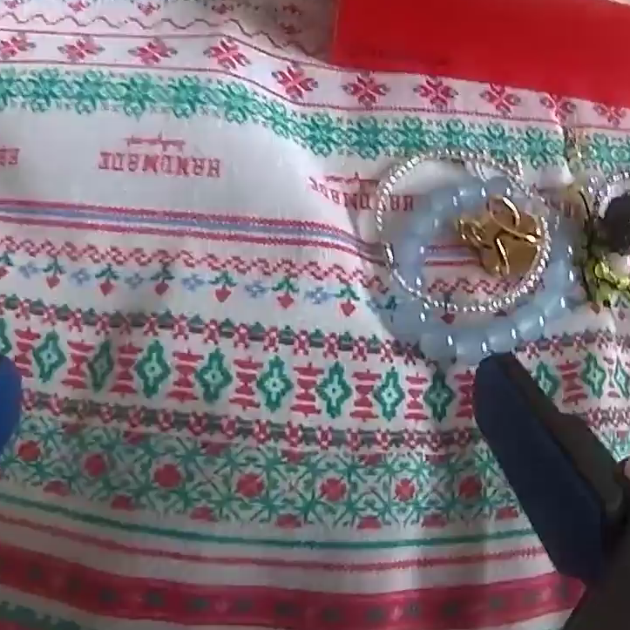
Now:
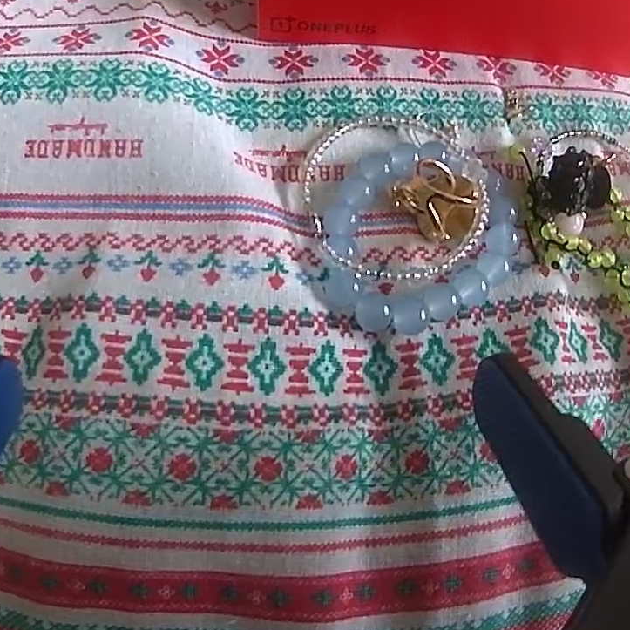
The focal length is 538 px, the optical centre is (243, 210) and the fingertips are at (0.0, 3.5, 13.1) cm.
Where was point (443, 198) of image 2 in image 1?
[509, 234]
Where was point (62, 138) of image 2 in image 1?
[138, 152]
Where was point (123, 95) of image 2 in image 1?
[202, 113]
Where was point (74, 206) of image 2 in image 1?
[148, 221]
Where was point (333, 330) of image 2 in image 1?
[398, 357]
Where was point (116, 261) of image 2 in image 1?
[190, 280]
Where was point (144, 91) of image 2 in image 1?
[223, 111]
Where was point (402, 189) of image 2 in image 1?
[469, 223]
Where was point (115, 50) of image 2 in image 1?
[193, 66]
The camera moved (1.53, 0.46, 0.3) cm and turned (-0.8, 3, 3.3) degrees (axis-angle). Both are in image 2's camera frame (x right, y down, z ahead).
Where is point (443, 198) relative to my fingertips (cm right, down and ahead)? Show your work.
In image 1: (509, 234)
Lens distortion: too large to triangulate
Depth ≈ 17.3 cm
Right of the camera ≈ 6.8 cm
Down from the camera ≈ -0.4 cm
From the fingertips = (right, down, depth) − fingertips = (6.8, -0.4, 17.3) − (0.0, 3.5, 13.1) = (6.8, -3.9, 4.2) cm
Would closing now pinch that exact spot? no
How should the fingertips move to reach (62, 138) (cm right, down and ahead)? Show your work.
In image 1: (138, 152)
Lens distortion: too large to triangulate
Depth ≈ 17.4 cm
Right of the camera ≈ -6.1 cm
Down from the camera ≈ -2.4 cm
From the fingertips = (right, down, depth) − fingertips = (-6.1, -2.4, 17.4) − (0.0, 3.5, 13.1) = (-6.1, -5.9, 4.3) cm
Would closing now pinch that exact spot? no
